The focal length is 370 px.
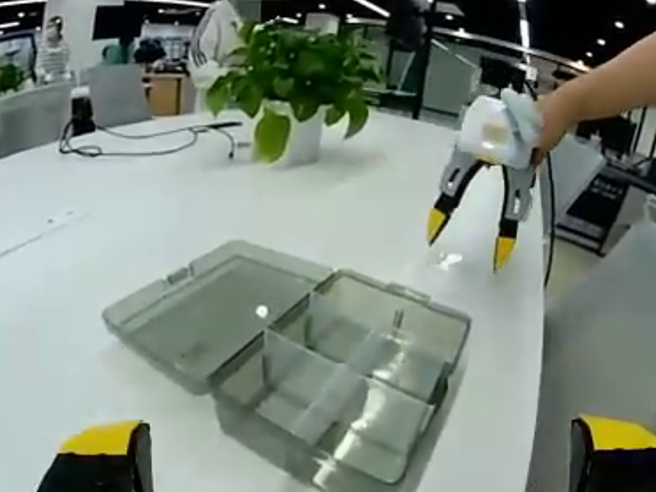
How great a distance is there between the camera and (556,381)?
267 millimetres

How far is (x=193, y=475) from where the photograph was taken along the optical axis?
0.171 meters

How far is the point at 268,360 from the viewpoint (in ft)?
0.770

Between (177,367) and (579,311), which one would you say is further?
(579,311)

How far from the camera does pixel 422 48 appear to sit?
185.5 centimetres

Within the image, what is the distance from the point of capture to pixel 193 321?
0.255 meters

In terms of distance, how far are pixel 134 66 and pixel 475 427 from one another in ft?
7.511

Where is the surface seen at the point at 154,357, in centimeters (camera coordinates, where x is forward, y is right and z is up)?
(21.1, -11.2, -6.9)

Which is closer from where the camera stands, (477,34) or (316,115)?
(316,115)

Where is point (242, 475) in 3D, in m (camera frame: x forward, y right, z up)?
(0.177, -0.051, -0.128)

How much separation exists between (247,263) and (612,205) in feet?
9.577

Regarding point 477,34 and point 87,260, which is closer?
point 87,260

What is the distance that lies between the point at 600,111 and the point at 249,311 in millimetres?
417

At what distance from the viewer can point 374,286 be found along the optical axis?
29.3 cm

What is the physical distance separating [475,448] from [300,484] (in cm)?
11.6

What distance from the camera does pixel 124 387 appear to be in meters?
0.217

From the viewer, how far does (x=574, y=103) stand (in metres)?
0.324

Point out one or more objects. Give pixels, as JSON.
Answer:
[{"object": "box", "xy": [316, 360]}]
